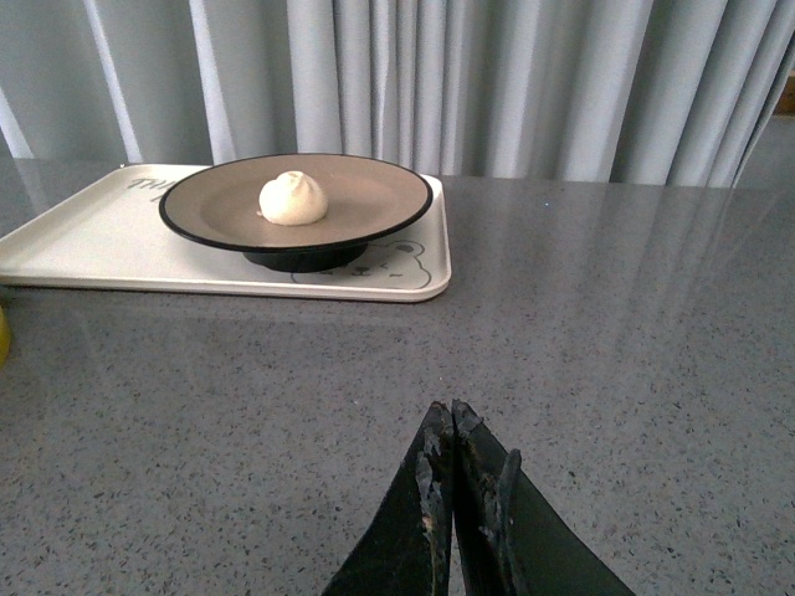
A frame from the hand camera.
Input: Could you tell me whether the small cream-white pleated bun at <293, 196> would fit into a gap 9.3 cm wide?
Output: Yep
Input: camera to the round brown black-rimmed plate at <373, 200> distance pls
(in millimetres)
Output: Approx. 475 mm
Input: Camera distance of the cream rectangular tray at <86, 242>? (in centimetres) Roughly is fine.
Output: Approx. 46 cm
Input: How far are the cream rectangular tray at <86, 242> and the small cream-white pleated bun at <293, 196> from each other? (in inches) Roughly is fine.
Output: Approx. 8 in
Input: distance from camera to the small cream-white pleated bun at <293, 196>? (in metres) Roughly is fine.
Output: Approx. 0.42 m
